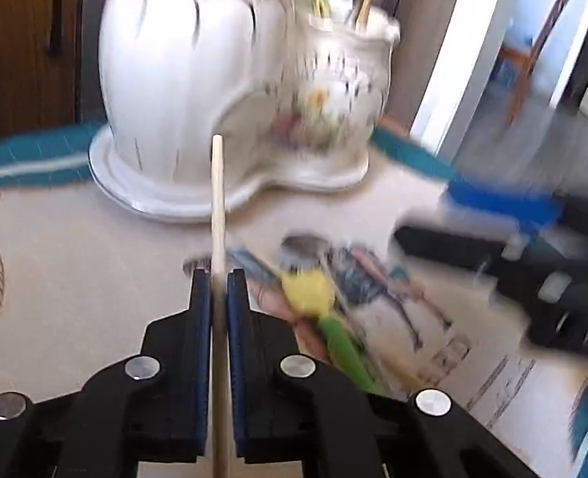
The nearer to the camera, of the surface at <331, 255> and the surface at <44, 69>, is the surface at <331, 255>.
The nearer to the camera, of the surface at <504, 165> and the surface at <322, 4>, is the surface at <322, 4>.
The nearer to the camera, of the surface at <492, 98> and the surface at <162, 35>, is the surface at <162, 35>.
